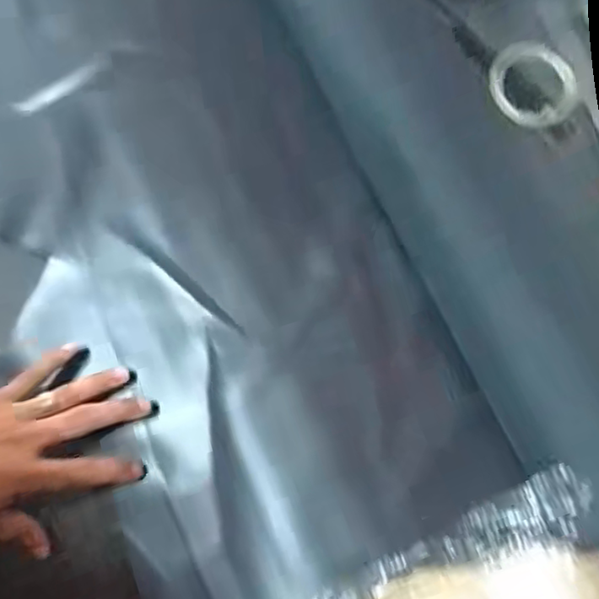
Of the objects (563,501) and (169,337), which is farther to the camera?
(169,337)

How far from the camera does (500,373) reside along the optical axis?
0.646 metres

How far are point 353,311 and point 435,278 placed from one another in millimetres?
102

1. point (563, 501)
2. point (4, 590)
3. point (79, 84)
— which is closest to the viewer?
point (563, 501)

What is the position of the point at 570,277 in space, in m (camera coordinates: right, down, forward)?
(0.270, -0.022, 0.622)

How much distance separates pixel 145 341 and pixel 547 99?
0.479m

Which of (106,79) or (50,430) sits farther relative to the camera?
(106,79)

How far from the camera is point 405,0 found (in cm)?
69.0

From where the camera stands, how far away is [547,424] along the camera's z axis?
0.629 meters

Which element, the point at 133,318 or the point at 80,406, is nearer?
the point at 80,406

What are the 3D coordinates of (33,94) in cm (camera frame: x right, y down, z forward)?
(-26.0, -20.1, 61.1)

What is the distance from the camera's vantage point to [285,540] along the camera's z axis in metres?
0.547

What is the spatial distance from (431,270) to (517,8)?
0.310 m

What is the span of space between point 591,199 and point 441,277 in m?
0.163

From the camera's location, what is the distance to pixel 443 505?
0.589 meters

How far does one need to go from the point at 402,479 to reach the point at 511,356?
17.2cm

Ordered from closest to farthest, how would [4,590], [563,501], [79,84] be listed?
[563,501] → [4,590] → [79,84]

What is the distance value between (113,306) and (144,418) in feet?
0.337

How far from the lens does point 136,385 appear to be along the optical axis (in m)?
0.547

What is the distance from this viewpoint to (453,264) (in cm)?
65.3

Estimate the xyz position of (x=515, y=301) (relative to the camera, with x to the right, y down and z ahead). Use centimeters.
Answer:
(22.2, 0.2, 64.1)

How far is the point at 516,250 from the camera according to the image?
636 mm

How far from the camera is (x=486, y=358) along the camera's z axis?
0.651 m
